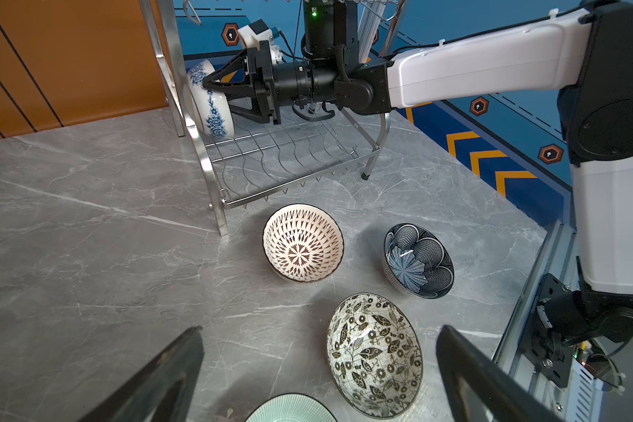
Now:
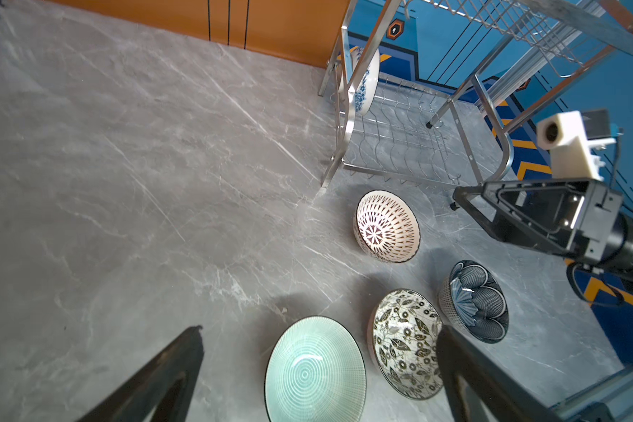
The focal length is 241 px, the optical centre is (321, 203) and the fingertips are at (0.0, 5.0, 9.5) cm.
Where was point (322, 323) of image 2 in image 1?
[275, 405]
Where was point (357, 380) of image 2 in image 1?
out of view
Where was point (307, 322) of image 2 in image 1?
[260, 412]
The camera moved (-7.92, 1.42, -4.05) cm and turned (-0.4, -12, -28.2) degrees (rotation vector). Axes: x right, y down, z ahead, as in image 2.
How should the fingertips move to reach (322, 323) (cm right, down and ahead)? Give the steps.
In image 1: (275, 405)
Lens distortion: small
With the camera's turn undone = (275, 405) rotated by (0.4, 12, 28.2) degrees = (240, 360)
Disparity in x = 240 - 322 = -82 px
Pixels from centre = 240 - 321 = -81 px
Depth = (focal length * move right - pixels from centre * move ahead) / disparity = (241 * (-7.92) - (-81) * (-4.05)) / (-82) = (-1908.72 - 328.05) / (-82) = -2236.77 / (-82) = 27.3 cm
Right of the camera ≈ 0.2 cm
Down from the camera ≈ 12.8 cm
Offset = (right, down, depth) - fingertips = (0.2, 12.8, 27.3) - (0.0, 5.0, 9.5) = (0.2, 7.8, 17.8) cm
Would the fingertips close on that exact spot? no
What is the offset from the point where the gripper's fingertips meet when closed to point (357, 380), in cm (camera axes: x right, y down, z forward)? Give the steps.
In image 1: out of view, so can't triangulate
Depth ≈ 27.3 cm
Right of the camera ≈ 4.1 cm
Down from the camera ≈ 18.8 cm
Offset = (right, down, depth) - fingertips = (4.1, 18.8, 27.3) - (0.0, 5.0, 9.5) = (4.1, 13.8, 17.8) cm
Would the fingertips close on that exact spot? no
